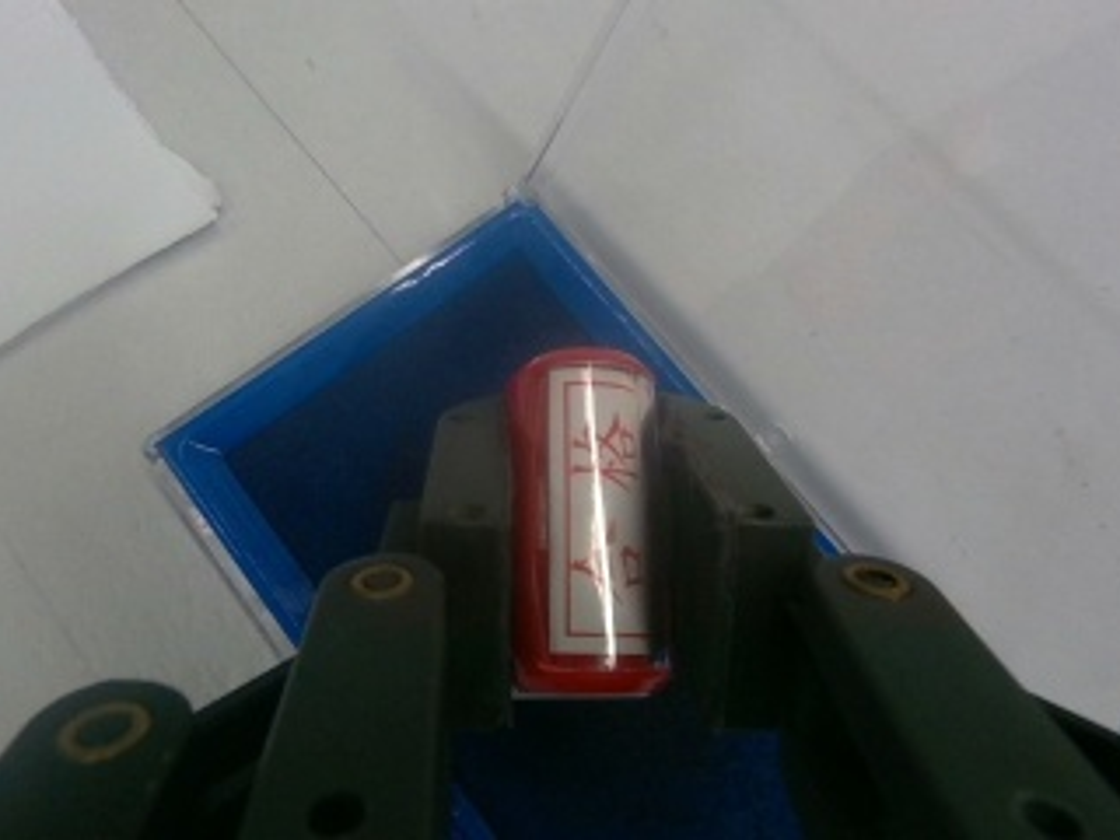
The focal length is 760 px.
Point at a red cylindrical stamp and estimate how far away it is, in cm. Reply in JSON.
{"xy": [589, 649], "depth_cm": 8.5}
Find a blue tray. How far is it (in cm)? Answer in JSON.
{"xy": [295, 460], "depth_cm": 13.1}
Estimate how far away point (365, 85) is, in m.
0.17
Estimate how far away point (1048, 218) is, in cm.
17.5
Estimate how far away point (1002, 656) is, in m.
0.15
